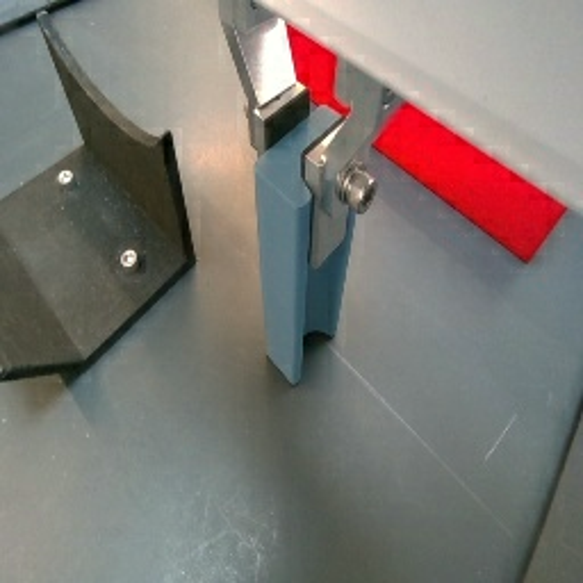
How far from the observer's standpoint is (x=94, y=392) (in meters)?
0.189

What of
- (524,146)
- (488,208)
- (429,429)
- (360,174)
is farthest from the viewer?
(488,208)

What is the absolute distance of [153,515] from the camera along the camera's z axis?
0.165 meters

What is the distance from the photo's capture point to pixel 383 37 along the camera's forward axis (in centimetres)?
7.2

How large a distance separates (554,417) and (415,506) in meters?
0.092

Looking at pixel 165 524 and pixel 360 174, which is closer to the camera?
pixel 360 174

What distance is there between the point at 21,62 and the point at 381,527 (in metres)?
0.393

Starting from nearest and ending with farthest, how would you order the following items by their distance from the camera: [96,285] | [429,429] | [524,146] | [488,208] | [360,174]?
1. [524,146]
2. [360,174]
3. [429,429]
4. [96,285]
5. [488,208]

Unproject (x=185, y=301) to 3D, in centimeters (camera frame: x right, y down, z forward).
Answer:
(-6.0, 0.5, 21.5)

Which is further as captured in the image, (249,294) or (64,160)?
(64,160)

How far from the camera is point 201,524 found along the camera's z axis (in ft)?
0.540

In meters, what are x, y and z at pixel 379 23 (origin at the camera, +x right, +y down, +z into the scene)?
(0.019, -0.041, 0.071)

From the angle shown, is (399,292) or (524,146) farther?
(399,292)

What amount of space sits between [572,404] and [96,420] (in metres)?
0.260

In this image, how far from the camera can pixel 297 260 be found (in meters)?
0.144

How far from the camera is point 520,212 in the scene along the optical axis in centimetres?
22.7

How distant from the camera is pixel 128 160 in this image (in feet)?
0.678

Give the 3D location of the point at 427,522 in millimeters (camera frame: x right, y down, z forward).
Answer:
(68, 83, 169)

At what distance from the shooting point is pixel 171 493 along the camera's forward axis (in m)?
0.170

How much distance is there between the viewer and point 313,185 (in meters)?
0.127

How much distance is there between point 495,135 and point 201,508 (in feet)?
0.534

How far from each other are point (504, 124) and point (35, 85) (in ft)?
1.188

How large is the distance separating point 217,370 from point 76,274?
98 mm
